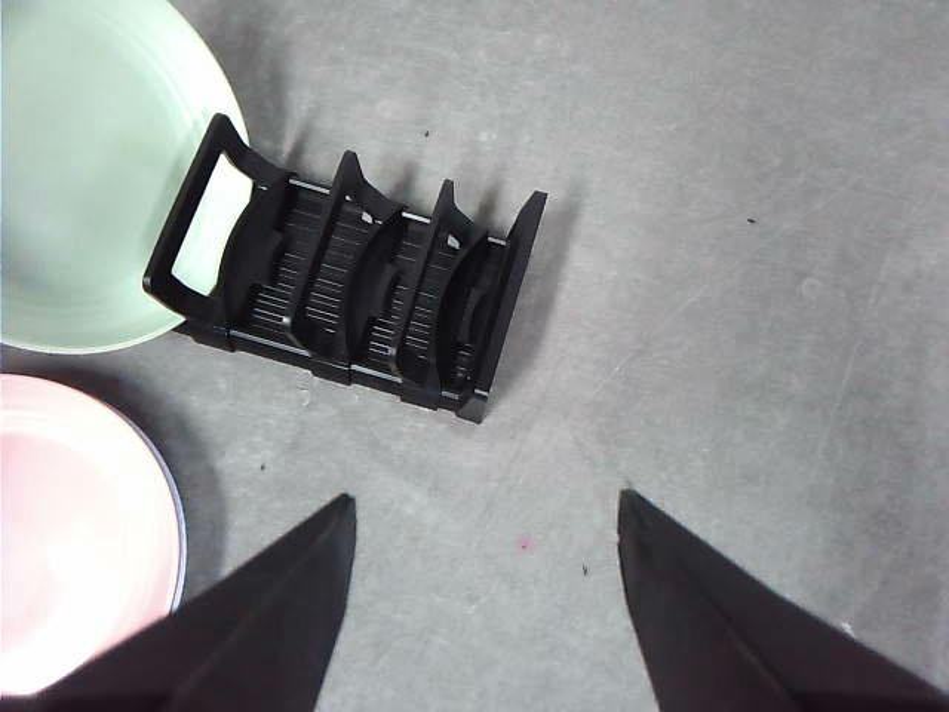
Operator: distance camera the pink plate at [91, 508]
Answer in centimeters. Roughly is fine. Format: JSON
Robot: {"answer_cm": 37}
Operator: In end-effector terms, how much left/right and up/down until the tool tip points at the pale green plate at [113, 88] in centimeters? Roughly is fine. Format: JSON Positive means right and down.
Robot: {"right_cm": -20, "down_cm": -7}
Operator: The gripper needs to line up with the pink plate at [91, 508]; what side-to-side move does that take in centimeters? Roughly is fine. Format: JSON Positive means right.
Robot: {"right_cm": -22}
Operator: After going 10 cm forward, am I still short of the pale green plate at [113, 88]? Format: JSON
Robot: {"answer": true}
